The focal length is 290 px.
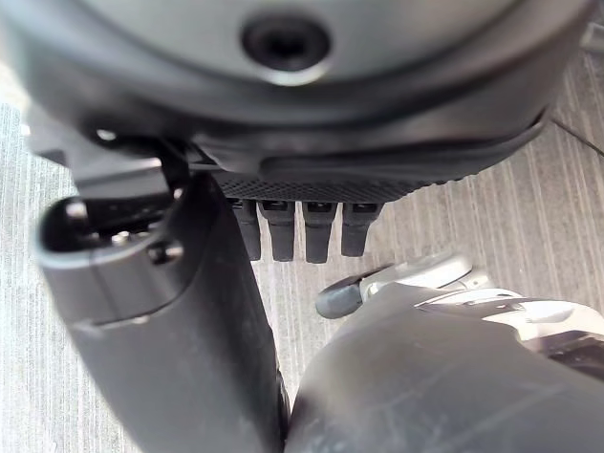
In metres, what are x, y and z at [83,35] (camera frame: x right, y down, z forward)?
(-0.032, -0.028, 0.042)

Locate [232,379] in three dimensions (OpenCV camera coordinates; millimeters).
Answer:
(-14, 31, 57)

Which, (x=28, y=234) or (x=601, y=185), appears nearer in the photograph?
(x=601, y=185)

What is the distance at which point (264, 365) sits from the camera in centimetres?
6.7

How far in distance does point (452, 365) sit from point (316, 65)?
8.4 cm

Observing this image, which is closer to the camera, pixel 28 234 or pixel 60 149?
pixel 60 149

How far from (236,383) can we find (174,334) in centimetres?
1.9

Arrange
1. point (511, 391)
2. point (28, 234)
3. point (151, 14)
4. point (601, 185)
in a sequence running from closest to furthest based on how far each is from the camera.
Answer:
point (151, 14)
point (511, 391)
point (601, 185)
point (28, 234)

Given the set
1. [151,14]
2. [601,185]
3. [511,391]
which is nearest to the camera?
[151,14]

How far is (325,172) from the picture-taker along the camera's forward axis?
6.7cm

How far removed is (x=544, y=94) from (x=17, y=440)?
1073 millimetres

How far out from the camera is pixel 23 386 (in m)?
0.658

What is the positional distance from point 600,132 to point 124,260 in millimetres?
838

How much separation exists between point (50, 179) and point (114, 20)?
2.978ft

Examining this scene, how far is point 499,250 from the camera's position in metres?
0.581

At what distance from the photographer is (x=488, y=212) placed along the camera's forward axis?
23.23 inches

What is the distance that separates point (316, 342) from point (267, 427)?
0.575 m

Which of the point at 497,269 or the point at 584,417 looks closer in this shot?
the point at 584,417

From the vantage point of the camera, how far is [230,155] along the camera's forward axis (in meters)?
0.061

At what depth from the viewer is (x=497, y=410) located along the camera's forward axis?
59mm

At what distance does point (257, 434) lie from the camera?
6.0 cm

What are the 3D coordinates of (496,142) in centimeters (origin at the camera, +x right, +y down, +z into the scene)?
(4.4, -1.9, 6.5)

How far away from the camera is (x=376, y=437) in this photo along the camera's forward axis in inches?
2.40
